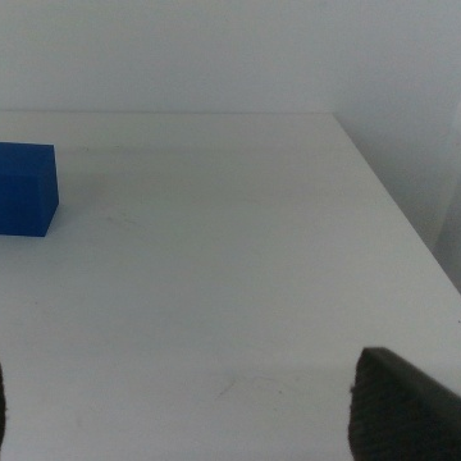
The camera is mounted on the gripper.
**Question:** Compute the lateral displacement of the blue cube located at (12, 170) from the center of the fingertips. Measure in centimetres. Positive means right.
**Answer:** -10.4

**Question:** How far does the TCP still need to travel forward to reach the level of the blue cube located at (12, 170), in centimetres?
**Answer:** 29.3

